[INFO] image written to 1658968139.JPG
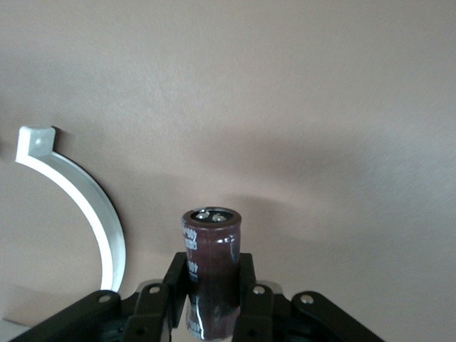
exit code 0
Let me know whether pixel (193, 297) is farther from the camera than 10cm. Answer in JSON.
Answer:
{"estimate": true}
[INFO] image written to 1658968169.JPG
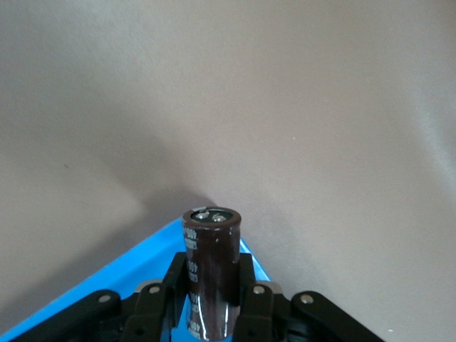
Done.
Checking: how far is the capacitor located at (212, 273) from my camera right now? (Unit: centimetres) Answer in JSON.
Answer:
{"estimate_cm": 12.9}
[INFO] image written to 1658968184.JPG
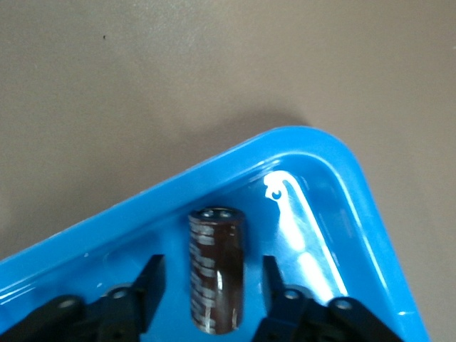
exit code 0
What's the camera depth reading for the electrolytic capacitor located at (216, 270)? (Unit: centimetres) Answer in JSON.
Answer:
{"estimate_cm": 13.0}
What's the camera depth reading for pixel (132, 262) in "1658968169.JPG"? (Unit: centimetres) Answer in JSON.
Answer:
{"estimate_cm": 20.9}
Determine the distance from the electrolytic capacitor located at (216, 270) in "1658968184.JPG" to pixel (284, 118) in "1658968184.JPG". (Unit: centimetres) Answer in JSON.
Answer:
{"estimate_cm": 8.9}
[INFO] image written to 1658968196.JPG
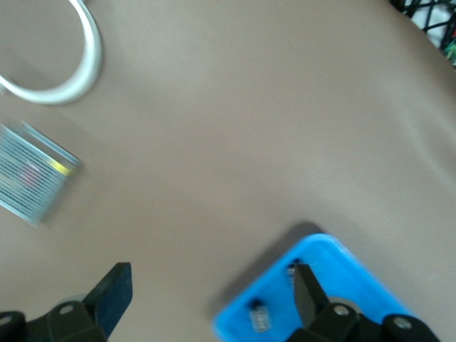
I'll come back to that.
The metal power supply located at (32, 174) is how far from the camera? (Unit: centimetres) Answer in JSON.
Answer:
{"estimate_cm": 40.8}
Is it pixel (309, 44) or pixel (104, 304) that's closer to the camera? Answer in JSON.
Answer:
{"estimate": "pixel (104, 304)"}
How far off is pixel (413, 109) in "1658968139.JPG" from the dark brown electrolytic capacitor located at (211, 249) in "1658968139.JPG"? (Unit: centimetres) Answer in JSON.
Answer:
{"estimate_cm": 16.6}
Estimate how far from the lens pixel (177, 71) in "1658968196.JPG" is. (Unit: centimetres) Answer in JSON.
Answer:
{"estimate_cm": 41.2}
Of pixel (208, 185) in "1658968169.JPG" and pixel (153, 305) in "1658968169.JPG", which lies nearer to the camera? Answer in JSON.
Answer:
{"estimate": "pixel (153, 305) in \"1658968169.JPG\""}
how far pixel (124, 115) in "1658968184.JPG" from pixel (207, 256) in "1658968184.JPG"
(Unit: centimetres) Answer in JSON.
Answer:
{"estimate_cm": 8.8}
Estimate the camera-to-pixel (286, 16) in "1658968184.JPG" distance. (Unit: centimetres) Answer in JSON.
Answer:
{"estimate_cm": 14.7}
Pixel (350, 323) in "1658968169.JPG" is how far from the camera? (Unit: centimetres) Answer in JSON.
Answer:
{"estimate_cm": 9.6}
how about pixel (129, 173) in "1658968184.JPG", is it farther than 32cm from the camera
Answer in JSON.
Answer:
{"estimate": false}
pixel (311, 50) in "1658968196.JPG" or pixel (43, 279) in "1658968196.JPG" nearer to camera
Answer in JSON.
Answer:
{"estimate": "pixel (311, 50) in \"1658968196.JPG\""}
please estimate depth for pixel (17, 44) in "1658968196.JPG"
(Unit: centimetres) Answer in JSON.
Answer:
{"estimate_cm": 40.1}
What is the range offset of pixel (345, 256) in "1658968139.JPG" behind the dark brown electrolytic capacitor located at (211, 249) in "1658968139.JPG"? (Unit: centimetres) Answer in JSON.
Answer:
{"estimate_cm": 8.0}
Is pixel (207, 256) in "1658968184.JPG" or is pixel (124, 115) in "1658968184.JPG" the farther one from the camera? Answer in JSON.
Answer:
{"estimate": "pixel (124, 115) in \"1658968184.JPG\""}
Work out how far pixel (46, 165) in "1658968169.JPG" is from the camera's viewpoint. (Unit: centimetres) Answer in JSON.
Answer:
{"estimate_cm": 22.2}
